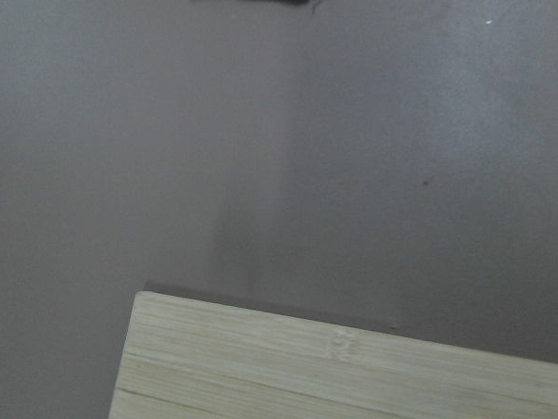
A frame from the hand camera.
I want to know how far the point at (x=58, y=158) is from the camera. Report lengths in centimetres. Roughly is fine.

36 centimetres

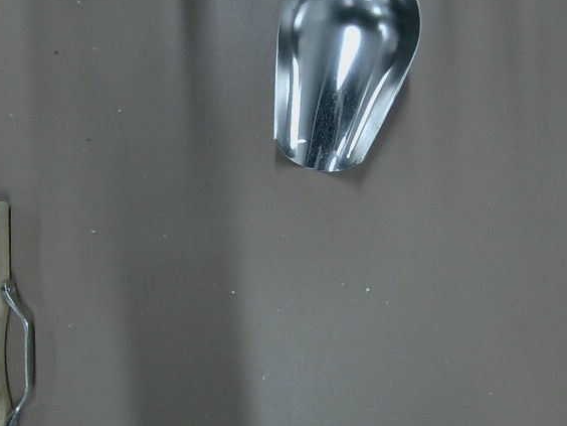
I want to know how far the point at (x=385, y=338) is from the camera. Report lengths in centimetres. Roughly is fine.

36 centimetres

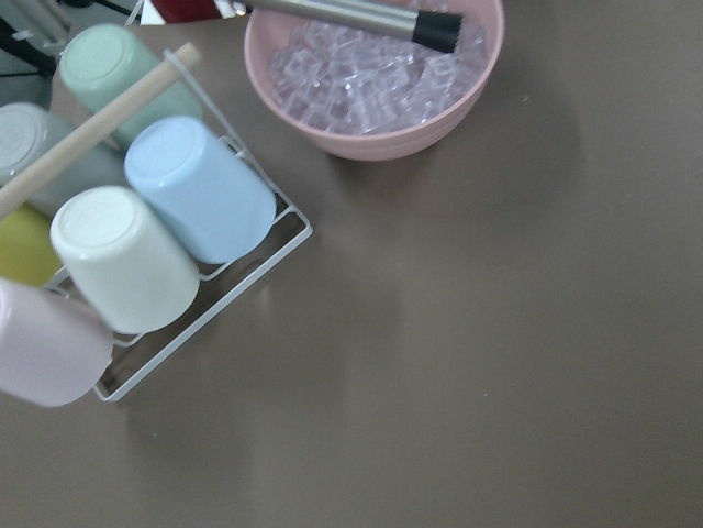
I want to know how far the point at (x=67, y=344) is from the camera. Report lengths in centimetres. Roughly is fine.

32 centimetres

